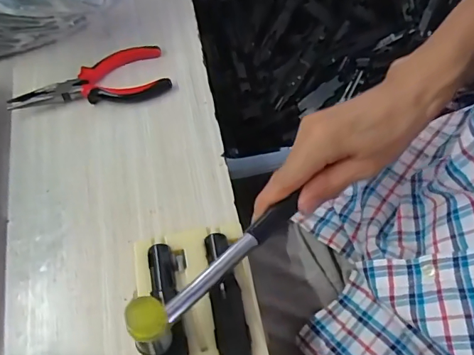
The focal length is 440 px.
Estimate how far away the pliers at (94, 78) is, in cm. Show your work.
Opposite edges: (8, 109), (168, 78)
Physical span parallel to the image plane ≈ 16.5 cm
Span in pixels = √((168 - 8)² + (109 - 78)²) = 163 px
Depth = focal length · physical span / span in pixels = 440 · 16.5 / 163 = 44.5 cm
